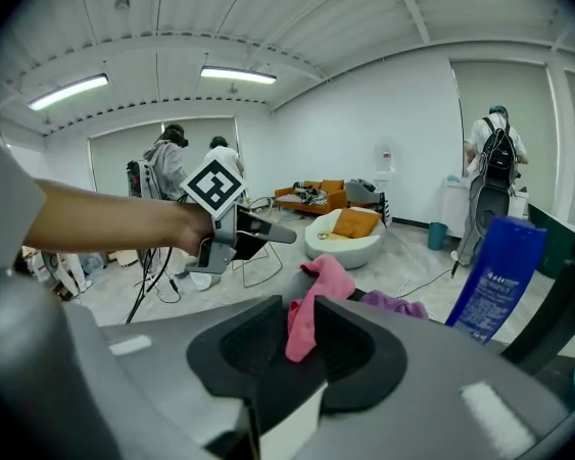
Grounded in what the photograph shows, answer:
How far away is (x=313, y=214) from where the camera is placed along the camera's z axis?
3353 mm

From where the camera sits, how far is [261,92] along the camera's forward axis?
2.856 meters

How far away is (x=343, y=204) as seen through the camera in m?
2.681

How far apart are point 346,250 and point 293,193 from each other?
2.738 meters

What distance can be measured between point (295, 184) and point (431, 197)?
3029 millimetres

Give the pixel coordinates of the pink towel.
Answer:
(303, 316)

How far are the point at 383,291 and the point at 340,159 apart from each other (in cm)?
252.6

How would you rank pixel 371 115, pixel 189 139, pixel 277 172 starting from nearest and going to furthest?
pixel 371 115
pixel 189 139
pixel 277 172

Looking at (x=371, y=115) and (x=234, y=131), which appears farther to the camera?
(x=234, y=131)

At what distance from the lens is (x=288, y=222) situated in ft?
10.235

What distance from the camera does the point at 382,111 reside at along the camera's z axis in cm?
180.4

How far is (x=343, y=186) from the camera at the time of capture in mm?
2844

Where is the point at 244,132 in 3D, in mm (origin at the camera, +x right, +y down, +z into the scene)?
(-1157, -2557, 3556)

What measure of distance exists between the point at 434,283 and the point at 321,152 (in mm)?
3024

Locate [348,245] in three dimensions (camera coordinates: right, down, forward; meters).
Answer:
(0.576, 0.150, 1.392)

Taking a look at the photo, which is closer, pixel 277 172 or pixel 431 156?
pixel 431 156

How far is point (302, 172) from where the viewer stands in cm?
365.9

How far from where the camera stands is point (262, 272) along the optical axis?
1711 millimetres
